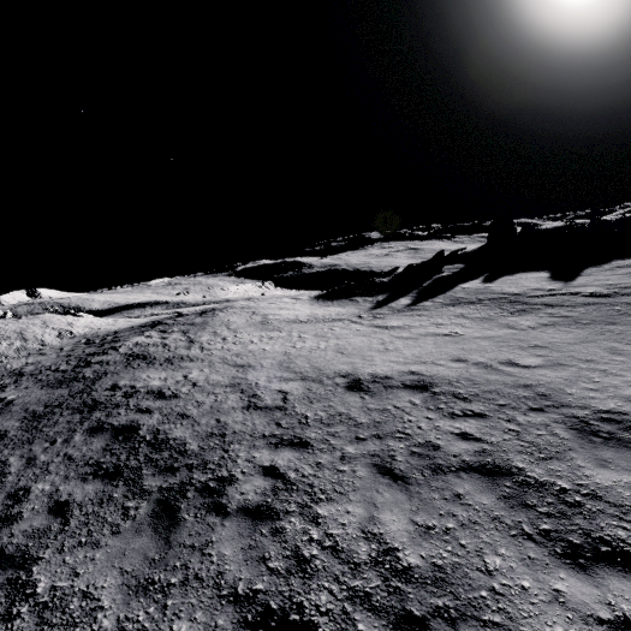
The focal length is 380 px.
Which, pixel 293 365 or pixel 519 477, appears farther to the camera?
pixel 293 365

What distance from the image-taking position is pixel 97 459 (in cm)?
964

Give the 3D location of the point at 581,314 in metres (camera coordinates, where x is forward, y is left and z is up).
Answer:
(16.35, -11.71, 0.04)

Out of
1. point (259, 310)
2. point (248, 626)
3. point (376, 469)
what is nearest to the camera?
point (248, 626)

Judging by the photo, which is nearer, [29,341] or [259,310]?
[259,310]

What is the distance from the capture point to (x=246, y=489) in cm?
762

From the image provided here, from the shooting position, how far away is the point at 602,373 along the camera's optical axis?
1004 cm

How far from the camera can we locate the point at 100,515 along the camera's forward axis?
7649mm

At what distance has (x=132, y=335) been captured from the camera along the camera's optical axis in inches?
943

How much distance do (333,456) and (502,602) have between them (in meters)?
4.07

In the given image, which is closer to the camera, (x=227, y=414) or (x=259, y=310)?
(x=227, y=414)

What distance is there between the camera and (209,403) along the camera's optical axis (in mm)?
11988

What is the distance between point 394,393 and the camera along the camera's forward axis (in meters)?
10.8

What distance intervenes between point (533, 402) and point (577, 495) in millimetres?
3369

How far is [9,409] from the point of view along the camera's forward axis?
1415cm

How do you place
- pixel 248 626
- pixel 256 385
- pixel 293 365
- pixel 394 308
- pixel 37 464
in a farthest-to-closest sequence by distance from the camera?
pixel 394 308
pixel 293 365
pixel 256 385
pixel 37 464
pixel 248 626

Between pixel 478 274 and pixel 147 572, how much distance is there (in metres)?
33.3

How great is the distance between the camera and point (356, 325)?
824 inches

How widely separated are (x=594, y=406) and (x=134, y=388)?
14.0 meters

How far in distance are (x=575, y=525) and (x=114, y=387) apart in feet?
47.1

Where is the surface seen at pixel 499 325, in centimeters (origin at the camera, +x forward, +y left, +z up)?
(1686, -825, -43)

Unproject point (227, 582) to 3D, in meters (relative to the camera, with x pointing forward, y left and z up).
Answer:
(5.74, 1.21, -3.72)

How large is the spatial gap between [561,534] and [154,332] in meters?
22.4
